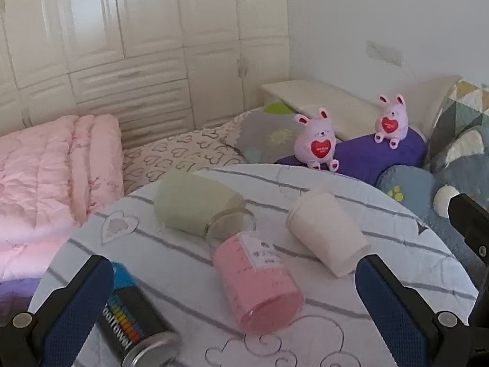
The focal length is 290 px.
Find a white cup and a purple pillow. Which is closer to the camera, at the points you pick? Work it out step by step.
White cup: pixel (316, 221), depth ~ 31.0 cm
Purple pillow: pixel (364, 159), depth ~ 78.0 cm
Compare the depths: 31.0 < 78.0
Closer to the camera: white cup
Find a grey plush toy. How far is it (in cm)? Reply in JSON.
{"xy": [472, 165], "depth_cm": 59.7}
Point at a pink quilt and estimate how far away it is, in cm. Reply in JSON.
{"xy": [19, 193], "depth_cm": 77.7}
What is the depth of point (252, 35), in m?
1.88
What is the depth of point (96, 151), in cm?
111.3
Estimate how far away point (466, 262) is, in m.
0.55
